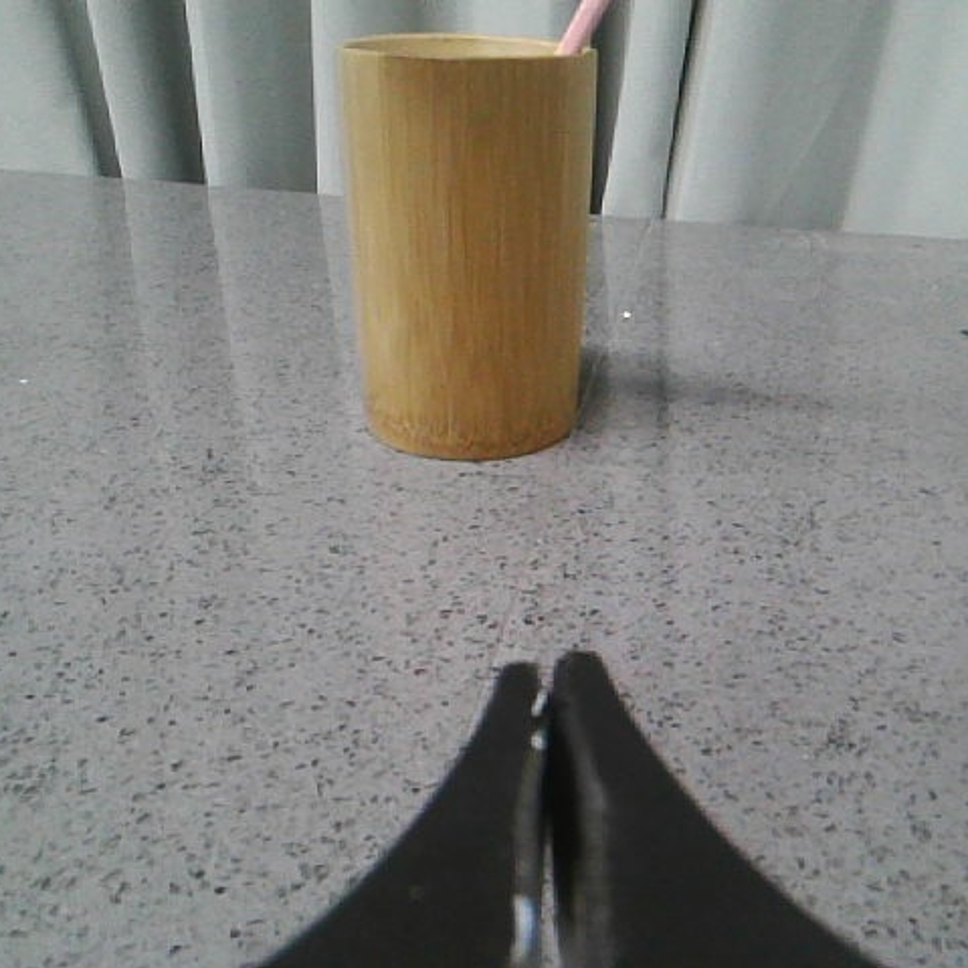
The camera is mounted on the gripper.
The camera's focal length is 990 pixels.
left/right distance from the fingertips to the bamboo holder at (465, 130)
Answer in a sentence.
It comes to 1.1 inches to the left.
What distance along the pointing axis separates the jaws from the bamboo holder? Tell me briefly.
Approx. 8.0 inches.
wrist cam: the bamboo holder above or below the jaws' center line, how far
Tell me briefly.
Should be 2.3 inches up.
